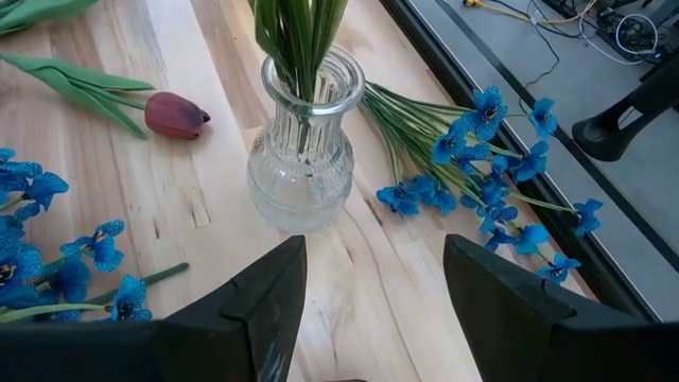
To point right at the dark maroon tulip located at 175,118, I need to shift 14.6 centimetres to the left and 1.5 centimetres up.
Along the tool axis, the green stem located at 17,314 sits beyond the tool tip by 4.7 centimetres.
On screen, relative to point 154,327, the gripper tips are higher.
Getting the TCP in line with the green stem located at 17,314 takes 18.0 centimetres to the left and 6.5 centimetres down.
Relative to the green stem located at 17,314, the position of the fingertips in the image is higher.
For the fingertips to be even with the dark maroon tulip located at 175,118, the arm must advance 18.2 centimetres.
